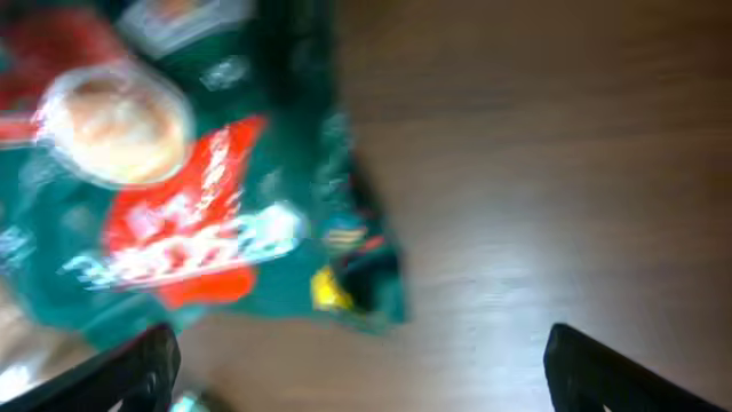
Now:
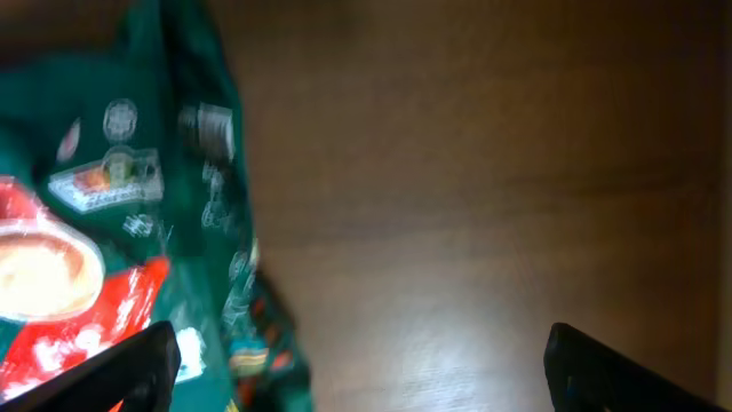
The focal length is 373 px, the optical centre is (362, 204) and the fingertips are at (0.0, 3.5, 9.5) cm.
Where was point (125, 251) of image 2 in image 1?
[218, 104]
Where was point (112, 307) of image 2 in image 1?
[202, 172]
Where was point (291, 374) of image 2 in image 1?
[382, 258]
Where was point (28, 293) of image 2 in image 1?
[115, 155]
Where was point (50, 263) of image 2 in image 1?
[135, 120]
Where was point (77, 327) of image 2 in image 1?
[168, 195]
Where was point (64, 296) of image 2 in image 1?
[150, 159]
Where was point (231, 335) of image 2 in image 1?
[322, 211]
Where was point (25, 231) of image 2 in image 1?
[105, 82]
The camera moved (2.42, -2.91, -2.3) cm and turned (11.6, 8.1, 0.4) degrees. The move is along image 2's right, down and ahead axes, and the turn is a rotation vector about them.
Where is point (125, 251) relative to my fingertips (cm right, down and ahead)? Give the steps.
In image 1: (218, 104)
Lens distortion: small
With the camera's turn undone = (218, 104) rotated by (-11.6, -8.1, -0.4) degrees = (159, 179)
Disparity in y = 179 - 251 = -72 px
Pixels from centre = 179 - 204 = -25 px
Depth = (focal length · move down - pixels from centre · move ahead) / disparity = (373 · (-2.91) - (-25) · (-2.3)) / (-72) = (-1085.43 - 57.5) / (-72) = -1142.93 / (-72) = 15.9 cm
Right of the camera = (x - centre x) · depth / focal length = (125 - 362) · 15.9 / 373 = -10.1 cm
Down from the camera = (y - centre y) · depth / focal length = (251 - 204) · 15.9 / 373 = 2.0 cm
Offset = (right, down, depth) - fingertips = (-10.1, 2.0, 15.9) - (0.0, 3.5, 9.5) = (-10.1, -1.5, 6.4) cm
Between the fingers? no
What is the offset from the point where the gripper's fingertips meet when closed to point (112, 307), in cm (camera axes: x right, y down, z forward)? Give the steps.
In image 1: (202, 172)
Lens distortion: small
With the camera's turn undone = (202, 172) rotated by (-11.6, -8.1, -0.4) degrees = (134, 250)
Disparity in y = 250 - 307 = -57 px
Pixels from centre = 250 - 204 = 46 px
Depth = (focal length · move down - pixels from centre · move ahead) / disparity = (373 · (-2.91) - 46 · (-2.3)) / (-57) = (-1085.43 - (-105.8)) / (-57) = -979.63 / (-57) = 17.2 cm
Right of the camera ≈ -11.7 cm
Down from the camera ≈ 4.8 cm
Offset = (right, down, depth) - fingertips = (-11.7, 4.8, 17.2) - (0.0, 3.5, 9.5) = (-11.7, 1.3, 7.7) cm
Between the fingers? no
